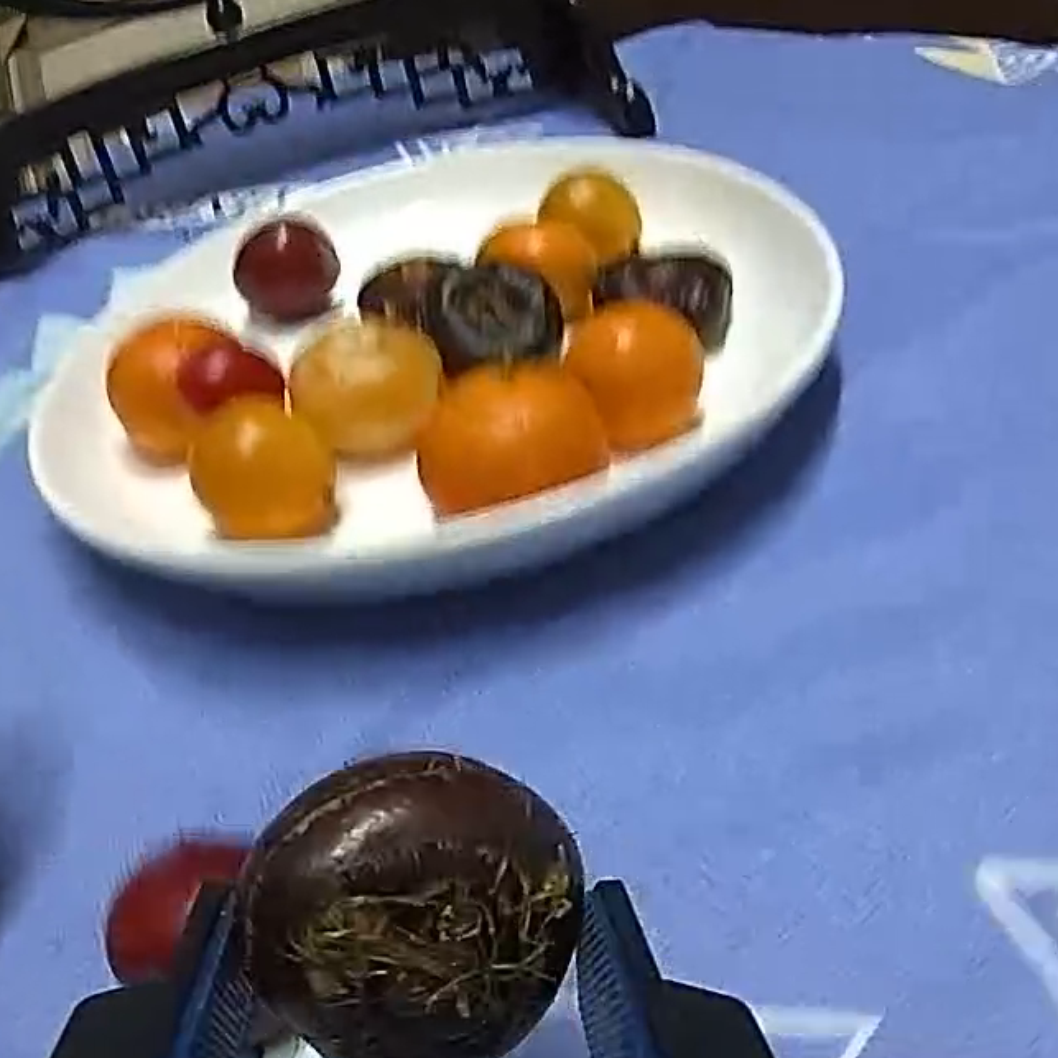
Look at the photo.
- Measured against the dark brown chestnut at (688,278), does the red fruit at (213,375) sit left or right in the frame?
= left
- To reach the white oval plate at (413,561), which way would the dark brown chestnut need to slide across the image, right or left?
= left
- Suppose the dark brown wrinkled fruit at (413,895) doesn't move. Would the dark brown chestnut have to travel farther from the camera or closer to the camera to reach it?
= closer
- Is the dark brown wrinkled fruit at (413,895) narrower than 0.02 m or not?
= Nope
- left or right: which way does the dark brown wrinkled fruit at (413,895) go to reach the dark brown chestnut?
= right
